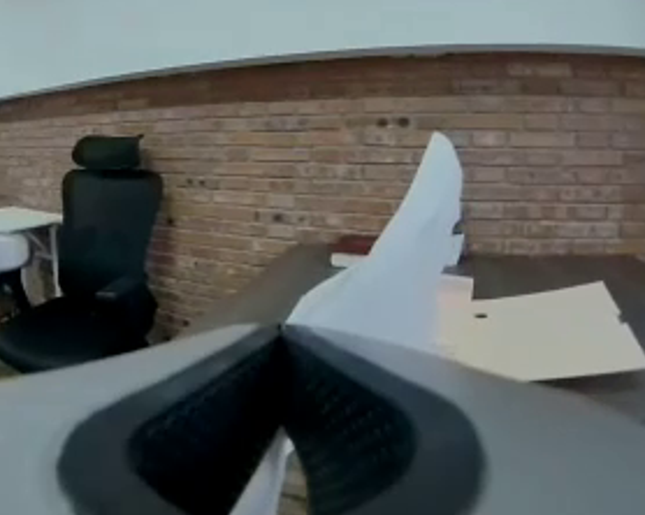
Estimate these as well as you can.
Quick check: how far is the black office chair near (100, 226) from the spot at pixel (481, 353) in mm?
1389 mm or so.
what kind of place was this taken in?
it's an indoor, office-like room with a brick wall.
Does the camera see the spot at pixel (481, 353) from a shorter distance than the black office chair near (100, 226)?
yes
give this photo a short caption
gripper holding a white sheet
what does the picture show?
a gripper's fingers pinch a thin white sheet above a dark table with a cream folder-like item on it, with a black chair off to the left and a brick wall behind.
